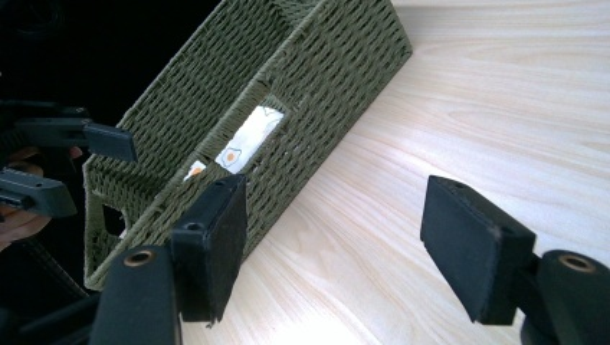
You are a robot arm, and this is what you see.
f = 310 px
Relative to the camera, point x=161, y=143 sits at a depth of 49 cm.
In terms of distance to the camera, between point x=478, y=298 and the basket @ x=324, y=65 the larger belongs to the basket @ x=324, y=65.
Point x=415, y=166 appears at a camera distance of 28 cm.
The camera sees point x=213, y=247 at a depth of 7 cm.
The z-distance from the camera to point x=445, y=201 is 9 cm.
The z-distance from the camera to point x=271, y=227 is 34 cm.
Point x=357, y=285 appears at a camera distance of 25 cm.
